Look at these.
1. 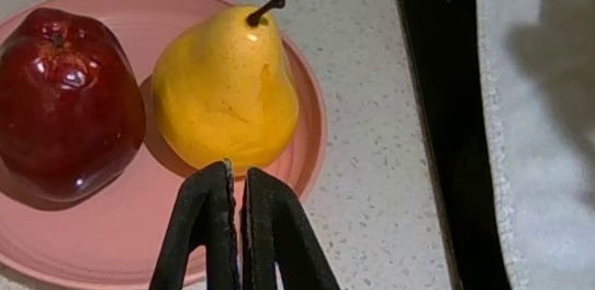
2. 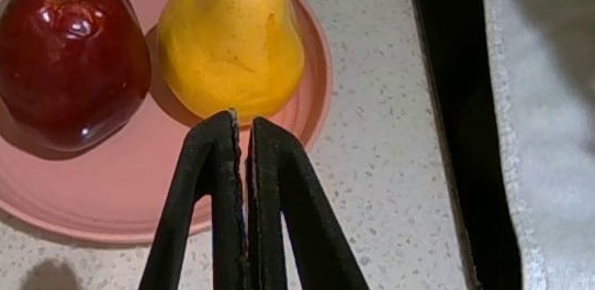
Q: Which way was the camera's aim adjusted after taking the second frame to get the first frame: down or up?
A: up
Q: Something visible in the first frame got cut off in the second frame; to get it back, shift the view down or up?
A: up
